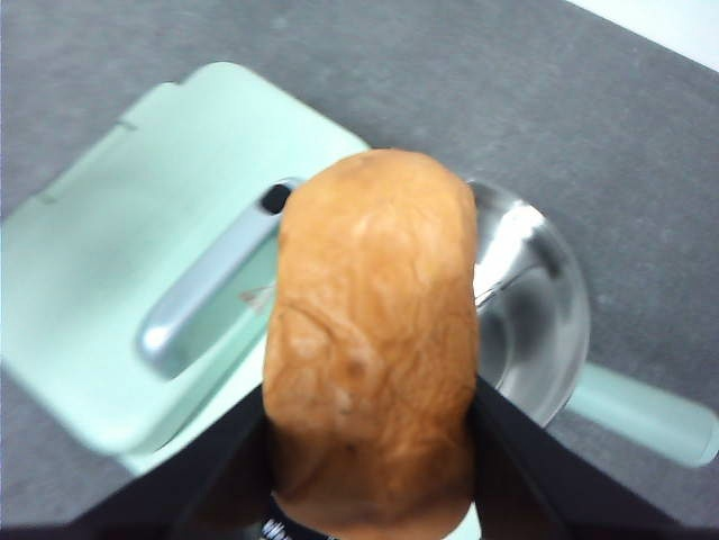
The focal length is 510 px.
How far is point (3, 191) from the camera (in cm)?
44.2
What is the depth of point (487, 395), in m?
0.106
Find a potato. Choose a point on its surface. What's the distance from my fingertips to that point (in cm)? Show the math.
Where the fingertips would meet: at (372, 390), depth ~ 12.3 cm
Potato: at (371, 338), depth ~ 9.6 cm
Forward = object depth - fingertip depth = 9.6 - 12.3 = -2.7 cm
Right of the fingertips ~ 0.0 cm
Down from the fingertips ~ -1.6 cm
Distance = sqrt(forward**2 + right**2 + down**2) = sqrt((-2.7)**2 + 0.0**2 + (-1.6)**2) = 3.1 cm
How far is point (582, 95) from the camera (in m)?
0.486
